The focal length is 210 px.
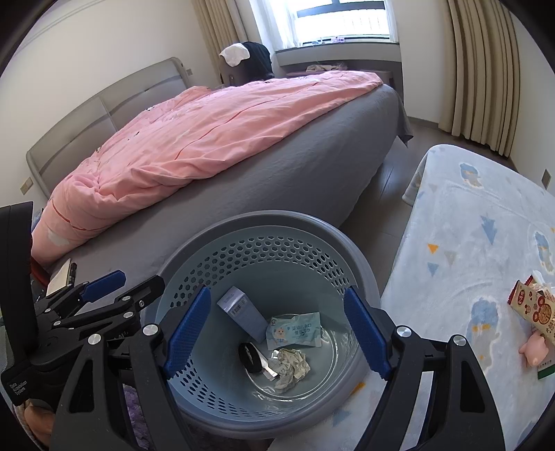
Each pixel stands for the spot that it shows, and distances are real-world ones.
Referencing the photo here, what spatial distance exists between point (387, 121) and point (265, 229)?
0.75m

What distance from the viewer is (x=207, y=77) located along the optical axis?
6.645 ft

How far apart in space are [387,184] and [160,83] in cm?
221.6

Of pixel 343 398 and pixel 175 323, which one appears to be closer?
pixel 175 323

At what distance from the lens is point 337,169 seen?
484 millimetres

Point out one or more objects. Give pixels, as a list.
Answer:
- blanket (468, 242)
- carton (535, 305)

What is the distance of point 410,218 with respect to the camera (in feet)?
0.82

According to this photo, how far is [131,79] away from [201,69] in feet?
3.11

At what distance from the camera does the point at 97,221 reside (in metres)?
0.28

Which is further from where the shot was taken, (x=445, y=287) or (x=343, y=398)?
(x=445, y=287)

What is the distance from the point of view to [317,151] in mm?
424

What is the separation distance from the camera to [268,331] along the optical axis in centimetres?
39.5

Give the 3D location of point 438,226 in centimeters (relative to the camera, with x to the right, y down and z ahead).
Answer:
(20.8, -0.7, 21.9)

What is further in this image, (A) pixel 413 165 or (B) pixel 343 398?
(A) pixel 413 165

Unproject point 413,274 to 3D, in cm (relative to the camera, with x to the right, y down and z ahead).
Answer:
(14.2, 4.4, 18.9)

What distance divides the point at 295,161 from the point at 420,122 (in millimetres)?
1793

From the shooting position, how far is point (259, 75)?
4.925 feet

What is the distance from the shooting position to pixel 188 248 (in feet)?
0.90
